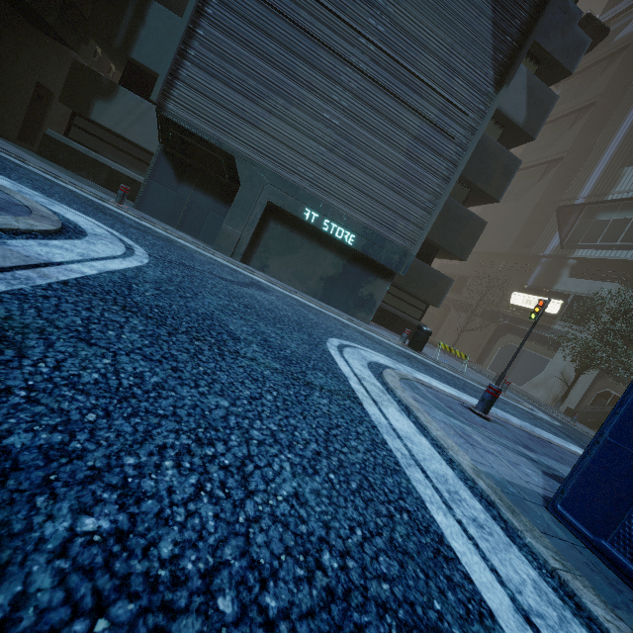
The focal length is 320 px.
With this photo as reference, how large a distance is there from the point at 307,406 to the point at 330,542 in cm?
116

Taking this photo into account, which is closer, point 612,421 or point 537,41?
point 612,421

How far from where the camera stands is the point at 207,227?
10688mm

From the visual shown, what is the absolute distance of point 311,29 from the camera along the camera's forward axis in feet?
30.2

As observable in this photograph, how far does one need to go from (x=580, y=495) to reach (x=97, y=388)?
12.1ft

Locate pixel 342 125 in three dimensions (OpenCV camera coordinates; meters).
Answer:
(0.82, -5.99, 9.91)

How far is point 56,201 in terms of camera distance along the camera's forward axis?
527 cm

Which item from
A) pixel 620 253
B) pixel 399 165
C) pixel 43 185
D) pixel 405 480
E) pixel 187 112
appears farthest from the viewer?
pixel 620 253

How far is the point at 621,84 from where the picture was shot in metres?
30.4

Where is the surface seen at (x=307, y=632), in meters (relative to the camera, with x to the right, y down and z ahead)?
(-0.03, 0.94, 0.94)

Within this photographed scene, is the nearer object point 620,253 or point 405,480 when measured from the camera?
point 405,480

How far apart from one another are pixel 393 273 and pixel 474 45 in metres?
7.52

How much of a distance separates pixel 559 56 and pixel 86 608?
20479 mm

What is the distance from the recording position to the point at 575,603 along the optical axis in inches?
69.5

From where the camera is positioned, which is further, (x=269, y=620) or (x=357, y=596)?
(x=357, y=596)

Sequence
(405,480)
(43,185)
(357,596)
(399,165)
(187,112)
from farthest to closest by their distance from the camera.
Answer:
(399,165) → (187,112) → (43,185) → (405,480) → (357,596)

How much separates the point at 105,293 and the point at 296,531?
2371 millimetres

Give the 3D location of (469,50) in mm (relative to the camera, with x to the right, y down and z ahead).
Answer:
(4847, -8423, 10039)

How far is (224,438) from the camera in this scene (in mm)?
1591

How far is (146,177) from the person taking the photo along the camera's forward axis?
10.0 meters

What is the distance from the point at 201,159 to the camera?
10.0m

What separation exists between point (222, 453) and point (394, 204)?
1072cm

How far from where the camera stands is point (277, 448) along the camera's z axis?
173 cm
